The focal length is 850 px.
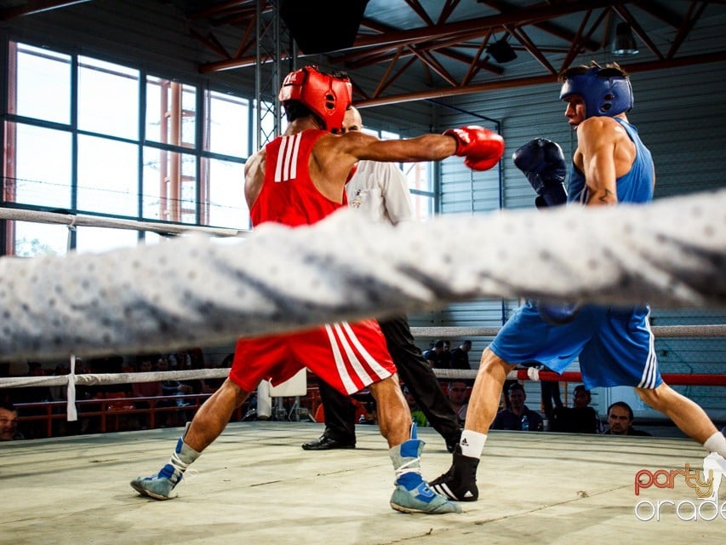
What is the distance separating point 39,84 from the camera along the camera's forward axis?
1026 cm

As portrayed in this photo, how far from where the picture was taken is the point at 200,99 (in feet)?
39.9

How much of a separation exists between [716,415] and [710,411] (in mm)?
390

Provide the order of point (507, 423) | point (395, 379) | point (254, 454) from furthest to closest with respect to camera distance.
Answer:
point (507, 423)
point (254, 454)
point (395, 379)

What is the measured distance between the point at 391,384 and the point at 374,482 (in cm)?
62

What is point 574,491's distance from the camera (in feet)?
8.44

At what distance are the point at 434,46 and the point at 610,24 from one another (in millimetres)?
2596

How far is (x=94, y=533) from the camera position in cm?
209

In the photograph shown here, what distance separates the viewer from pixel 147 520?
7.35 ft

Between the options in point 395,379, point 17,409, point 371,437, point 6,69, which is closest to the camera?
point 395,379

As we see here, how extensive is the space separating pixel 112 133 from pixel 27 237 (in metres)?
1.83

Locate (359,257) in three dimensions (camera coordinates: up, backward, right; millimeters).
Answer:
(11, -605, -2)

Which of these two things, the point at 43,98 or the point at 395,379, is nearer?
the point at 395,379

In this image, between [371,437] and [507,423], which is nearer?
[371,437]

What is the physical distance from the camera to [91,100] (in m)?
10.7

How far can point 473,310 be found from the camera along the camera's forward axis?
1515 centimetres

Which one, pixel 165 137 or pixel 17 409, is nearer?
pixel 17 409

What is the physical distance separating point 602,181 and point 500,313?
41.6 feet

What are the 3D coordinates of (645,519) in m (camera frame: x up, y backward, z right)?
(-0.63, -2.16, 0.72)

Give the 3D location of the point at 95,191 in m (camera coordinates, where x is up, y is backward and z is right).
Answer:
(1.00, -10.48, -3.29)

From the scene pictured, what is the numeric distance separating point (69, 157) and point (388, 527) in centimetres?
926

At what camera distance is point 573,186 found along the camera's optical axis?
8.41 ft

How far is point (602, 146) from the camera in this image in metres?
2.33
